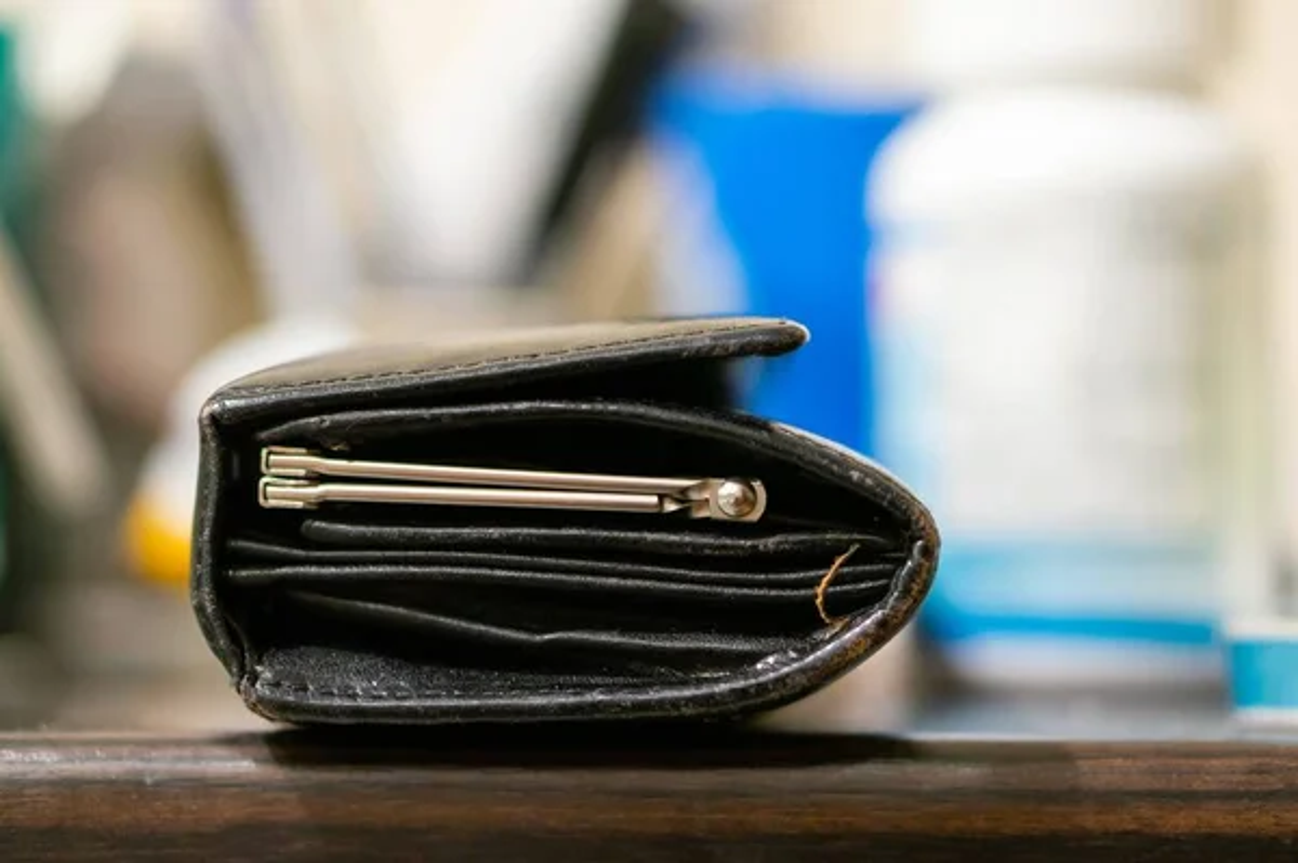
I want to know how far the black leather wallet at (544, 533) is from the spot at pixel (472, 615). Reply in plain English.
~1.6 cm

how about the spot at pixel (570, 533), is it farther than 70 cm from the camera
Return a boolean.
False

Which object lies further away from the lens, the spot at pixel (1048, 572) or the black leather wallet? Reply in plain English.
Farther: the spot at pixel (1048, 572)

I need to know which of the spot at pixel (472, 615) and the spot at pixel (1000, 98) is farther from the camera. Reply in plain English.
Probably the spot at pixel (1000, 98).

What is the Euclidean distance between the spot at pixel (1000, 98) and the spot at pixel (570, 533)? Reply in plain English.
Just about 18.2 cm.

